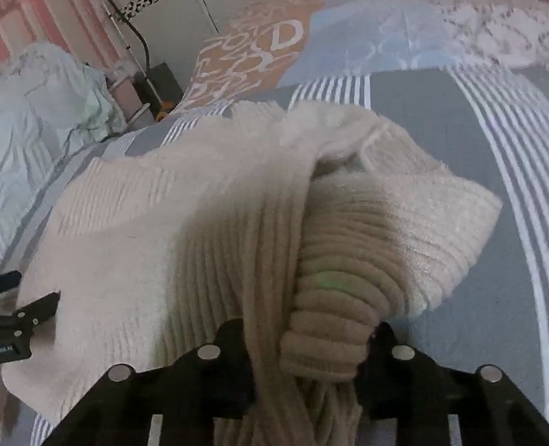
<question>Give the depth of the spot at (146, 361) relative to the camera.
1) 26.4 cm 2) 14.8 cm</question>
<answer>2)</answer>
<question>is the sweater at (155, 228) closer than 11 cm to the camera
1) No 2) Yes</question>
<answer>1)</answer>
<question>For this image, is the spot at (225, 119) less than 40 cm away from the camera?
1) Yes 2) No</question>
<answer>1)</answer>
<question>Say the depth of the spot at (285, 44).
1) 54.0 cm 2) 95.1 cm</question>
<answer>2)</answer>
